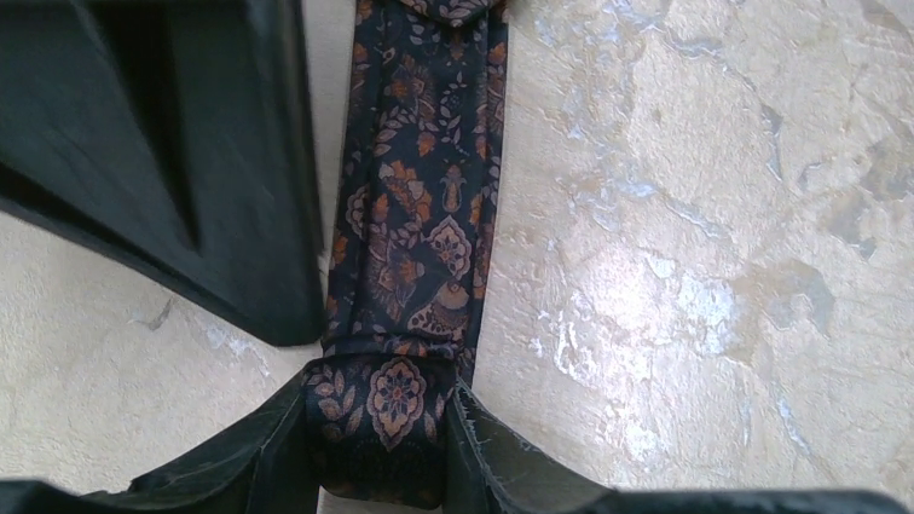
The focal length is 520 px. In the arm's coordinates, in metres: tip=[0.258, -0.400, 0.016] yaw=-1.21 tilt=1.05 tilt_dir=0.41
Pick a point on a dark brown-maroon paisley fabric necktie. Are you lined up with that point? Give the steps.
Dark brown-maroon paisley fabric necktie: pixel (421, 162)
Where the gripper would land if lowered straight down: (382, 378)
Gap right in the image ≈ 0.011 m
Gap up in the image ≈ 0.066 m
Image right, in the arm's axes = (cos(yaw), sin(yaw)) = (cos(-1.21), sin(-1.21)) = (0.353, -0.936)
Image up, in the arm's axes = (-sin(yaw), cos(yaw)) = (0.936, 0.353)
Move = gap right × image right + gap up × image up = 0.011 × (0.353, -0.936) + 0.066 × (0.936, 0.353) = (0.066, 0.013) m
Target = tip + move = (0.258, -0.400) + (0.066, 0.013) = (0.324, -0.387) m
Distance to move = √(0.066² + 0.013²) = 0.067 m
Lined up (within 0.02 m)? 0.067 ≥ 0.02, so no
